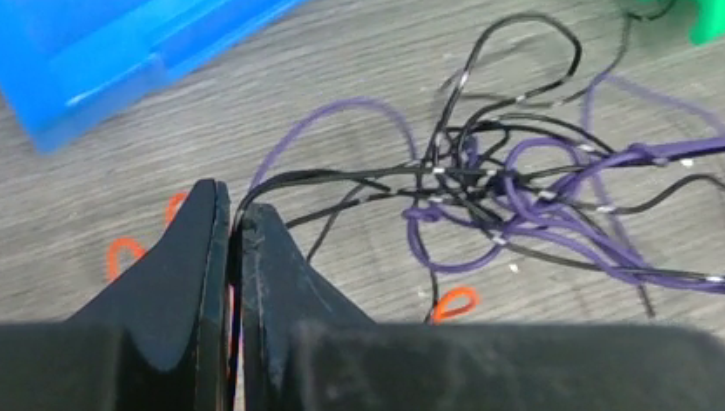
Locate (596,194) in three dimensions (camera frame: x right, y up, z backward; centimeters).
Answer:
(8.2, 0.5, -28.4)

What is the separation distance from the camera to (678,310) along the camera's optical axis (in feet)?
0.931

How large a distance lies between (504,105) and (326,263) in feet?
0.289

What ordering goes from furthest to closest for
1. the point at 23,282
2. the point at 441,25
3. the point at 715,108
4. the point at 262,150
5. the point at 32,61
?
the point at 715,108, the point at 441,25, the point at 262,150, the point at 23,282, the point at 32,61

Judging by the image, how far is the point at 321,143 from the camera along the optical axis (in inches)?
10.24

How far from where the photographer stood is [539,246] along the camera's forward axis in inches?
10.81

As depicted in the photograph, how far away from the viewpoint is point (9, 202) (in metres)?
0.230

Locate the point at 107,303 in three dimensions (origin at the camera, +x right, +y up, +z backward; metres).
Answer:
(-0.031, -0.012, -0.090)

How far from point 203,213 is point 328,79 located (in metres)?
0.145

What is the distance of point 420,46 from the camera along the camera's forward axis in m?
0.275

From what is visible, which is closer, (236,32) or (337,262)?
(236,32)

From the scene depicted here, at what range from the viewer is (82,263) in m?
0.234

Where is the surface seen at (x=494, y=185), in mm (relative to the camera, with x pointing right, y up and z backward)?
(45, 8, -272)

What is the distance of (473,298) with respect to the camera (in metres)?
0.265

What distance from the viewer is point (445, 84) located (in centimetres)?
27.5

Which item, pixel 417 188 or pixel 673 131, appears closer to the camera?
pixel 417 188

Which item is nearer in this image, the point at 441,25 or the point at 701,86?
the point at 441,25

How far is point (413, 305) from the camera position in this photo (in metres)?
0.260

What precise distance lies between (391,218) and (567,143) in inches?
2.85

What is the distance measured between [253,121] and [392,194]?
0.177 feet

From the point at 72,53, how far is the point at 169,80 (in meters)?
0.042

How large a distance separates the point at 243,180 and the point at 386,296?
0.061 m

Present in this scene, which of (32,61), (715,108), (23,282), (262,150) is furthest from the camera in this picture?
(715,108)
